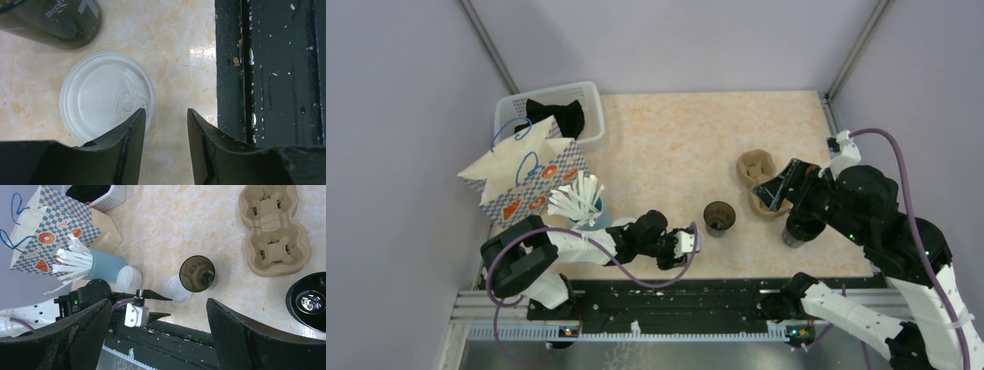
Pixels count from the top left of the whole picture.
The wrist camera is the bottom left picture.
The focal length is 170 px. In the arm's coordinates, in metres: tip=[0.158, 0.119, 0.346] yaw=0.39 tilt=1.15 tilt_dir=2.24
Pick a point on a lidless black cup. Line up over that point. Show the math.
Lidless black cup: pixel (308, 299)
Spot straight below the gripper: (227, 309)
Offset right in the image ≈ 0.159 m
Offset up in the image ≈ 0.015 m
Image right, in the arm's axes = (cos(yaw), sin(yaw)) = (cos(0.39), sin(0.39)) = (0.925, 0.380)
Image up, in the arm's axes = (-sin(yaw), cos(yaw)) = (-0.380, 0.925)
Move = offset right * image right + offset up * image up = 0.159 * (0.925, 0.380) + 0.015 * (-0.380, 0.925) = (0.141, 0.074) m
Target = tip + move = (0.158, 0.119) + (0.141, 0.074) = (0.299, 0.193) m
Distance to move = sqrt(0.141^2 + 0.074^2) = 0.159 m
Lined up to begin with (within 0.02 m)? 0.159 >= 0.02, so no
